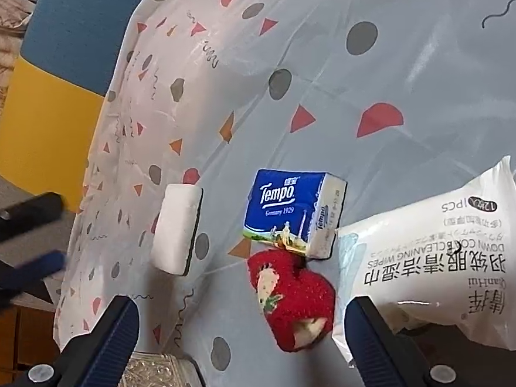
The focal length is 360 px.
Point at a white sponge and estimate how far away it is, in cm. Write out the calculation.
Position in the image: (180, 228)
Edges: (167, 272), (184, 183)
Size in the image = √((184 - 167)² + (272 - 183)²) = 91 px
Physical size ≈ 10.9 cm
Distance from the camera = focal length × physical size / size in the image = 360 × 10.9 / 91 = 43.1 cm
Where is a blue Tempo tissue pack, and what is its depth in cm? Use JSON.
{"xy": [295, 213], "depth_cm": 23.4}
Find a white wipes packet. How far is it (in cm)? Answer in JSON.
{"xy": [448, 256], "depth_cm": 13.6}
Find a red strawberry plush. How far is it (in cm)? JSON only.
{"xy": [291, 299], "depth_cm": 20.2}
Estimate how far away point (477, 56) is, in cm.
16.6
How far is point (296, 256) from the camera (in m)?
0.241
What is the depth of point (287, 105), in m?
0.315
